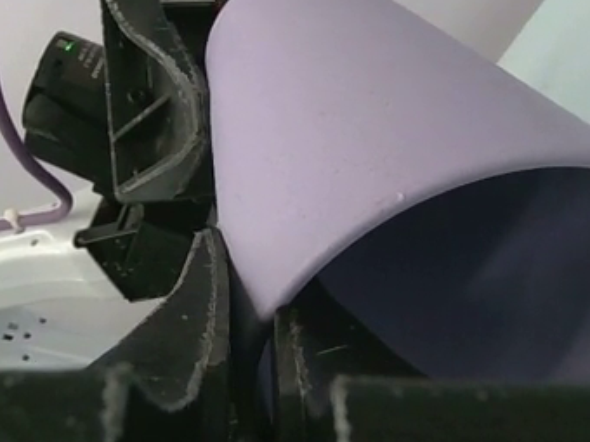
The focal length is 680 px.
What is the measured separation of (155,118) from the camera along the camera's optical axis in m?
0.225

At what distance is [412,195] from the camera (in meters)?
0.100

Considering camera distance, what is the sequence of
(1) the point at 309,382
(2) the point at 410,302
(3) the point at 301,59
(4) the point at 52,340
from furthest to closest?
(4) the point at 52,340 → (2) the point at 410,302 → (3) the point at 301,59 → (1) the point at 309,382

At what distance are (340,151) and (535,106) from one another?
0.117 ft

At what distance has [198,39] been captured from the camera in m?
0.285

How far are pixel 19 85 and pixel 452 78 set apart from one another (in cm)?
70.6

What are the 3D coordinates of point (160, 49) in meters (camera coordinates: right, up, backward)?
(-0.043, 0.055, -0.211)

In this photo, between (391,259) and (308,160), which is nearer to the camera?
(308,160)

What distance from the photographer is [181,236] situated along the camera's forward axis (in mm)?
370

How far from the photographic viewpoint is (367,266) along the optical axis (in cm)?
17.7

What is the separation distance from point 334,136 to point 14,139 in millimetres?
283

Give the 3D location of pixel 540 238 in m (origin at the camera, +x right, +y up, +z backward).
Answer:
(0.058, -0.004, -0.163)

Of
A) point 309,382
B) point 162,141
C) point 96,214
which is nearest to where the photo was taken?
point 309,382

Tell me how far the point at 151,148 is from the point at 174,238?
14.4 centimetres

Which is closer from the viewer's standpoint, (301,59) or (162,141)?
(301,59)

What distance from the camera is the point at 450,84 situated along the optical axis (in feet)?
0.415

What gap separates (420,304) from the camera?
0.173 meters

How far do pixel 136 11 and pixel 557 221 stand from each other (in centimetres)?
15.5

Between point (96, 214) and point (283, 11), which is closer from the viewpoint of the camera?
point (283, 11)

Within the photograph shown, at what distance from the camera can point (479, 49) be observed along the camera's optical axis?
2.722ft

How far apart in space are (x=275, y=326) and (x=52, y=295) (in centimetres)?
38.2

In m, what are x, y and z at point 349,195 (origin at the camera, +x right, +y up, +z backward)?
(0.008, 0.004, -0.106)

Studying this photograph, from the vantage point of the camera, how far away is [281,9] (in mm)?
182
